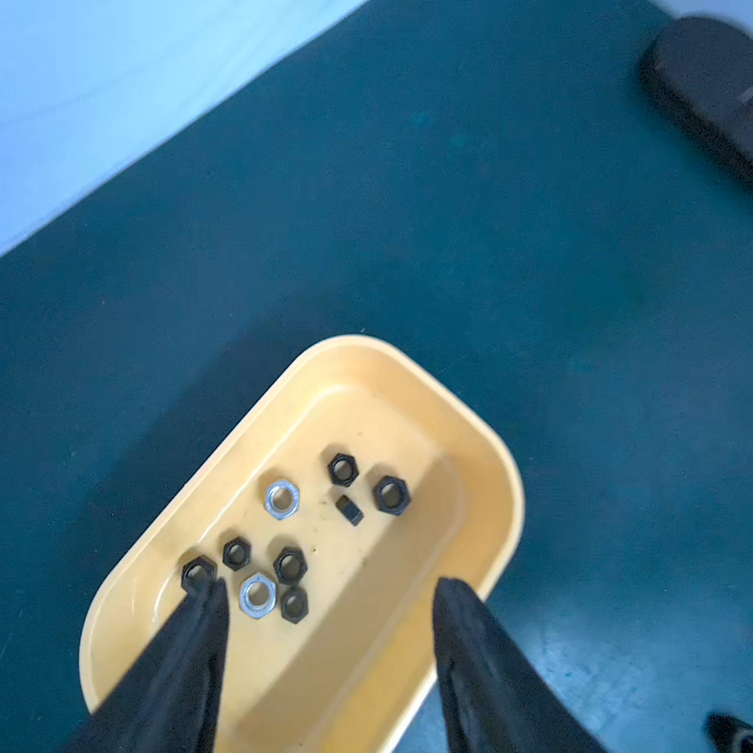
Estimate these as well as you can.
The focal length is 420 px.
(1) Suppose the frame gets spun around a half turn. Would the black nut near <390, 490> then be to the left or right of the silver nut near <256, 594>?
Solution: left
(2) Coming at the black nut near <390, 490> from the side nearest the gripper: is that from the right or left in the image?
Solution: left
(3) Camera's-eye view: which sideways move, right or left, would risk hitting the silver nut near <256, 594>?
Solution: left
